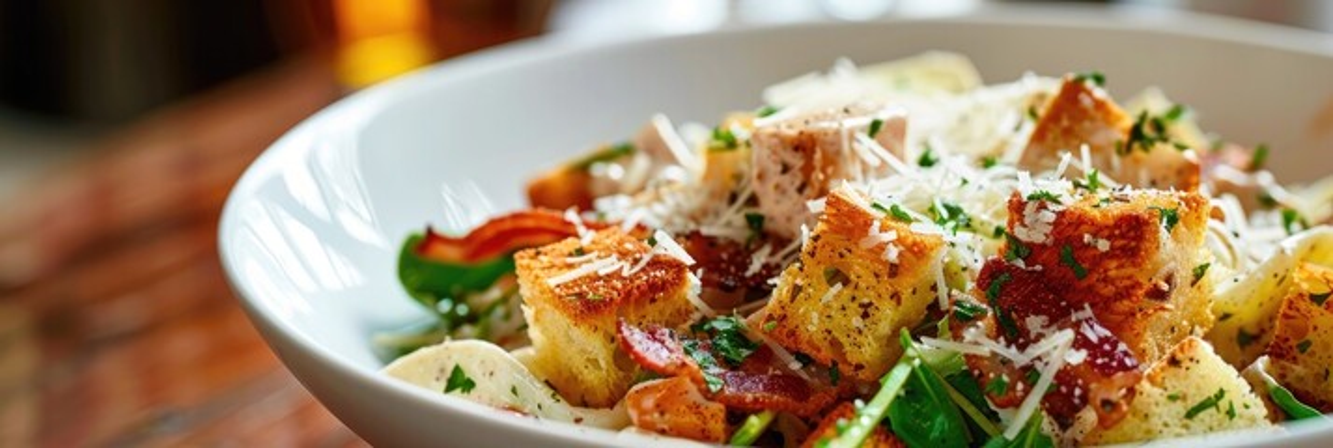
Let me know the depth of the crispy bacon piece at (x=734, y=383). (Unit: centimeters) 38.4 cm
Estimate how far from the lens the golden crouton at (x=1122, y=260) is. (Unit: centimeters) 37.3 cm
Range to the surface at (x=1035, y=335) (centimeters)? 37.0 cm
